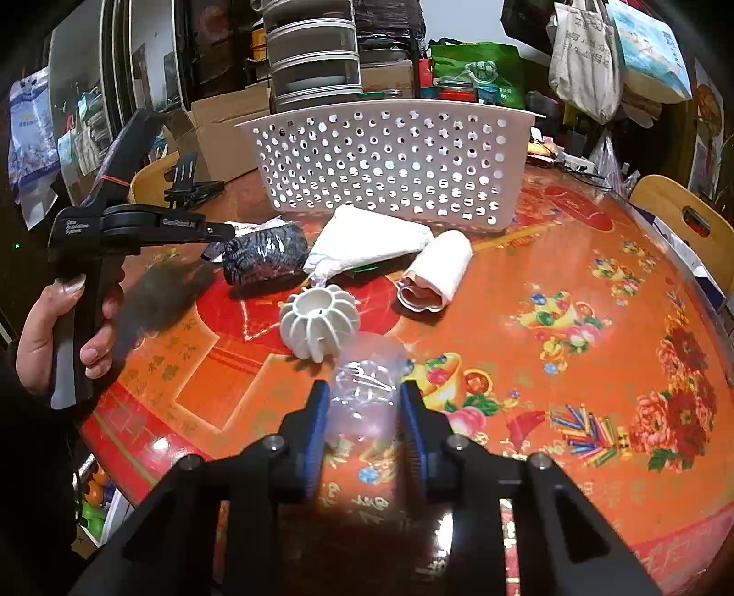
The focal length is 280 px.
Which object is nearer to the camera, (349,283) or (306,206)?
(349,283)

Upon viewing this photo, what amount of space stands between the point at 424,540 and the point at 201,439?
0.123 m

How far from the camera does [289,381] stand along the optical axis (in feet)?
0.498

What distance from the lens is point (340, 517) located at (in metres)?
0.097

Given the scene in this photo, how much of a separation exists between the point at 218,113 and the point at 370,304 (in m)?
0.541

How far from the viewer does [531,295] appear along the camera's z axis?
183 mm

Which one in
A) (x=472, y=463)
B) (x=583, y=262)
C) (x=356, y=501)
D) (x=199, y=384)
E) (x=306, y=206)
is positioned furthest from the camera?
(x=306, y=206)

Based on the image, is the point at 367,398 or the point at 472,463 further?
the point at 367,398

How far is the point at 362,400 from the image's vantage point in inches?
4.38

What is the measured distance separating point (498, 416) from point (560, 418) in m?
0.038

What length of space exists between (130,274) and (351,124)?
0.323 metres

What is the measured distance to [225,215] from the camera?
356 millimetres

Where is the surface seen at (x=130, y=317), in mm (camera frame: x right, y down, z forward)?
(-232, 3, 209)

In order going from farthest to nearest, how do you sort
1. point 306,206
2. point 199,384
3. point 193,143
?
point 193,143 → point 306,206 → point 199,384

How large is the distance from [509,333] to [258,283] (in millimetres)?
192

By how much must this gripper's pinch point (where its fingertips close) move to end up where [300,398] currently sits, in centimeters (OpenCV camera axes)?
(-3.5, 0.8, 1.4)

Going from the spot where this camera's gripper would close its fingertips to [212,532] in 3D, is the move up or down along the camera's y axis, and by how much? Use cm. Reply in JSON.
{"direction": "down", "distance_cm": 2.1}

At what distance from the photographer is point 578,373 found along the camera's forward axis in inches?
5.15

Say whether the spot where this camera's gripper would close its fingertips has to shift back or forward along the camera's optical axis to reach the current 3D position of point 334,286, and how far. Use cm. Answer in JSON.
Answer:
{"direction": "forward", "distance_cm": 2.2}

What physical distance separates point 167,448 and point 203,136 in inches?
21.50

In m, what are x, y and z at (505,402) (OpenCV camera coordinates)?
(0.074, 0.046, 0.128)

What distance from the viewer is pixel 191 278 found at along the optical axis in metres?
0.243

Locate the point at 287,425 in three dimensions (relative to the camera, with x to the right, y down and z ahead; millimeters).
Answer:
(-26, 37, 88)

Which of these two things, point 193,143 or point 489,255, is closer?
point 489,255

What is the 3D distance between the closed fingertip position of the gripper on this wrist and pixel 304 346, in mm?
39

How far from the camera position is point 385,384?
0.118 meters

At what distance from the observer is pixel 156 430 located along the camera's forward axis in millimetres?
128
